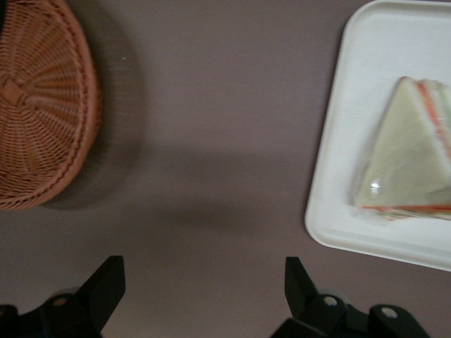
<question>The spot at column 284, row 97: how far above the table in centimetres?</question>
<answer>Its height is 0.0 cm.</answer>
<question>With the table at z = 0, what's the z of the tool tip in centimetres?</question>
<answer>The tips are 18.0 cm up.</answer>
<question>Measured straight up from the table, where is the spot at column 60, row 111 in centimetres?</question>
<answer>Its height is 1.7 cm.</answer>
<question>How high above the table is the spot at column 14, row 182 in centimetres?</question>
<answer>Its height is 2.4 cm.</answer>
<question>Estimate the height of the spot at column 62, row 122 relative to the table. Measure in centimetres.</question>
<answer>Its height is 1.6 cm.</answer>
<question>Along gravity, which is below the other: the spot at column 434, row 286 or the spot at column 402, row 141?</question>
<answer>It's the spot at column 434, row 286.</answer>
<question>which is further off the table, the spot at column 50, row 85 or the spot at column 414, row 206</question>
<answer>It's the spot at column 414, row 206.</answer>
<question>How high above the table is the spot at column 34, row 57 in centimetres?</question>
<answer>It's 1.7 cm up.</answer>
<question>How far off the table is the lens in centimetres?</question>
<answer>It's 32.6 cm up.</answer>
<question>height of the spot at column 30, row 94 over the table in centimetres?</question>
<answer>Its height is 1.7 cm.</answer>
